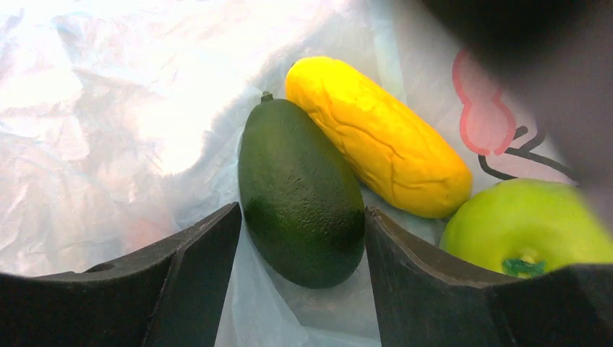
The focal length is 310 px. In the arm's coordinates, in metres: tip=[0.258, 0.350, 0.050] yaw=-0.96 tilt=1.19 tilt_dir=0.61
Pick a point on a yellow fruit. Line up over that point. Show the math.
Yellow fruit: pixel (379, 138)
Where the gripper would land: (300, 211)
Offset right in the picture ~ 0.037 m
Offset up in the picture ~ 0.032 m
Picture right, in the arm's axes = (cos(yaw), sin(yaw)) = (cos(-0.96), sin(-0.96)) = (0.574, -0.819)
Picture up, in the arm's axes = (-sin(yaw), cos(yaw)) = (0.819, 0.574)
Move = offset right * picture right + offset up * picture up = 0.037 * (0.574, -0.819) + 0.032 * (0.819, 0.574) = (0.047, -0.012) m
Goal = tip + move = (0.258, 0.350) + (0.047, -0.012) = (0.305, 0.338) m
Distance to move = sqrt(0.047**2 + (-0.012)**2) = 0.049 m
Already lined up (within 0.02 m)? 0.049 >= 0.02, so no
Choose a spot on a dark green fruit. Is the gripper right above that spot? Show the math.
Dark green fruit: pixel (301, 191)
Where the gripper would land: (300, 211)
Offset right in the picture ~ 0.001 m
Offset up in the picture ~ 0.004 m
Picture right, in the arm's axes = (cos(yaw), sin(yaw)) = (cos(-0.96), sin(-0.96)) = (0.574, -0.819)
Picture up, in the arm's axes = (-sin(yaw), cos(yaw)) = (0.819, 0.574)
Move = offset right * picture right + offset up * picture up = 0.001 * (0.574, -0.819) + 0.004 * (0.819, 0.574) = (0.004, 0.001) m
Goal = tip + move = (0.258, 0.350) + (0.004, 0.001) = (0.262, 0.351) m
Distance to move = sqrt(0.004**2 + 0.001**2) = 0.004 m
Lined up (within 0.02 m)? 0.004 < 0.02, so yes
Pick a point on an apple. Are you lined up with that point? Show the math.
Apple: pixel (524, 225)
Where the gripper would land: (300, 211)
Offset right in the picture ~ 0.089 m
Offset up in the picture ~ -0.011 m
Picture right, in the arm's axes = (cos(yaw), sin(yaw)) = (cos(-0.96), sin(-0.96)) = (0.574, -0.819)
Picture up, in the arm's axes = (-sin(yaw), cos(yaw)) = (0.819, 0.574)
Move = offset right * picture right + offset up * picture up = 0.089 * (0.574, -0.819) + (-0.011) * (0.819, 0.574) = (0.042, -0.079) m
Goal = tip + move = (0.258, 0.350) + (0.042, -0.079) = (0.300, 0.271) m
Distance to move = sqrt(0.042**2 + (-0.079)**2) = 0.089 m
Lined up (within 0.02 m)? 0.089 >= 0.02, so no
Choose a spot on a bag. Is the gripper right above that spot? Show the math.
Bag: pixel (94, 109)
Where the gripper would land: (300, 211)
Offset right in the picture ~ -0.139 m
Offset up in the picture ~ 0.075 m
Picture right, in the arm's axes = (cos(yaw), sin(yaw)) = (cos(-0.96), sin(-0.96)) = (0.574, -0.819)
Picture up, in the arm's axes = (-sin(yaw), cos(yaw)) = (0.819, 0.574)
Move = offset right * picture right + offset up * picture up = -0.139 * (0.574, -0.819) + 0.075 * (0.819, 0.574) = (-0.018, 0.157) m
Goal = tip + move = (0.258, 0.350) + (-0.018, 0.157) = (0.240, 0.507) m
Distance to move = sqrt((-0.018)**2 + 0.157**2) = 0.158 m
Lined up (within 0.02 m)? 0.158 >= 0.02, so no
